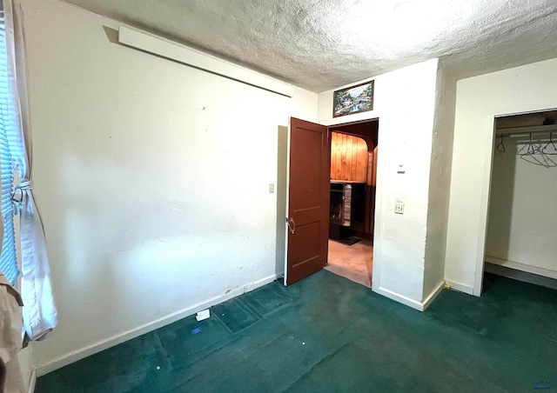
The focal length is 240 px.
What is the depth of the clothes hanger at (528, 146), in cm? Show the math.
Edges: (529, 132), (529, 155)
True span ≈ 28.0 cm
Span in the image = 155 - 132 = 23 px
Distance = focal length · true span / span in the image = 240 · 28.0 / 23 = 292.2 cm
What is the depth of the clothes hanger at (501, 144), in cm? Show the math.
Edges: (501, 134), (503, 152)
True span ≈ 23.4 cm
Span in the image = √((503 - 501)² + (152 - 134)²) = 18 px
Distance = focal length · true span / span in the image = 240 · 23.4 / 18 = 312.0 cm
